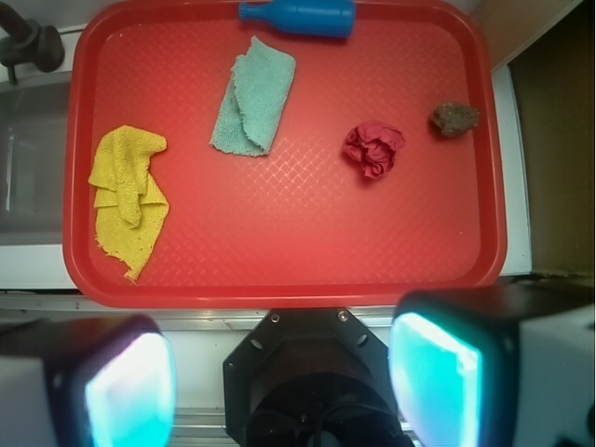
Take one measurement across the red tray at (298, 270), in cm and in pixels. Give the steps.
True size: about 41.0 cm
Edges: (67, 154), (498, 154)
Size in the image = 498 - 67 = 431 px
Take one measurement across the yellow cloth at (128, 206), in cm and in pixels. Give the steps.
True size: about 14.1 cm
Edges: (125, 125), (132, 281)
Size in the image = sqrt((132 - 125)^2 + (281 - 125)^2) = 156 px
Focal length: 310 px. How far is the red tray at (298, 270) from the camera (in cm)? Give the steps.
Depth = focal length * true size / size in the image = 310 * 41.0 / 431 = 29.5 cm
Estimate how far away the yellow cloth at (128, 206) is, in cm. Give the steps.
Depth = focal length * true size / size in the image = 310 * 14.1 / 156 = 28.0 cm
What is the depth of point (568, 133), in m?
0.248
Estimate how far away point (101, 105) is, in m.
0.293
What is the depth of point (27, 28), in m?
0.250
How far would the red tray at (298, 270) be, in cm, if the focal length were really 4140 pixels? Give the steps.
Depth = focal length * true size / size in the image = 4140 * 41.0 / 431 = 393.8 cm
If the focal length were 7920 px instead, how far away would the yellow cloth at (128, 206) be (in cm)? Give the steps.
Depth = focal length * true size / size in the image = 7920 * 14.1 / 156 = 715.8 cm
